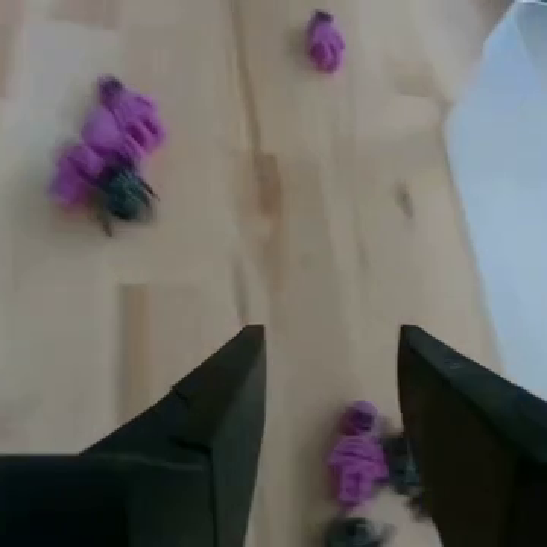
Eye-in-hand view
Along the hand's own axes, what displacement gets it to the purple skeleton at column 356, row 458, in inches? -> 0.4 inches right, 2.5 inches down and 1.6 inches forward
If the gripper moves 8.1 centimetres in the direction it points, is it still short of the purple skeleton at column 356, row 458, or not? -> no
